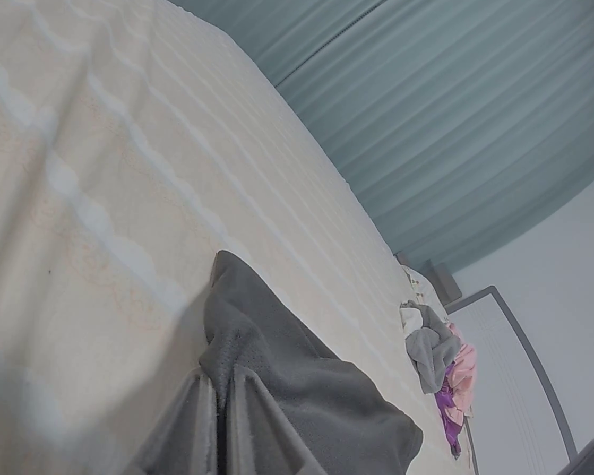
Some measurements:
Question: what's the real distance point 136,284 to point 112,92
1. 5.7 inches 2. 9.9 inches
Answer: 1

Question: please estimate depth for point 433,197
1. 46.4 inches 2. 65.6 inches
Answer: 2

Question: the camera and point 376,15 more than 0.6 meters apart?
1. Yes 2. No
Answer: 1

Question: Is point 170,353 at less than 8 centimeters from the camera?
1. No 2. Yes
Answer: 1

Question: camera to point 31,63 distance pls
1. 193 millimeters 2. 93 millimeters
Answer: 2

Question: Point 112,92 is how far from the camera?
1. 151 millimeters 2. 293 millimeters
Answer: 1

